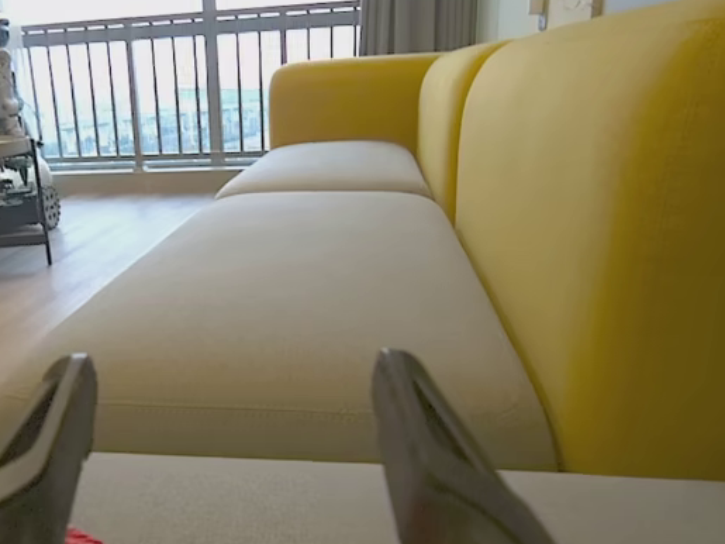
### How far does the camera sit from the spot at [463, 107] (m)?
1.564 meters.

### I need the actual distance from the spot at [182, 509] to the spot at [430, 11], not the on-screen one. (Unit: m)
3.260 meters.

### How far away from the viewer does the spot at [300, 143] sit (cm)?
270.7 centimeters.

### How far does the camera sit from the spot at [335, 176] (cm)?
172.2 centimeters.

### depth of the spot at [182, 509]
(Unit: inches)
16.0 inches.

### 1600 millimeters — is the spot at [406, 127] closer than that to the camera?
No.

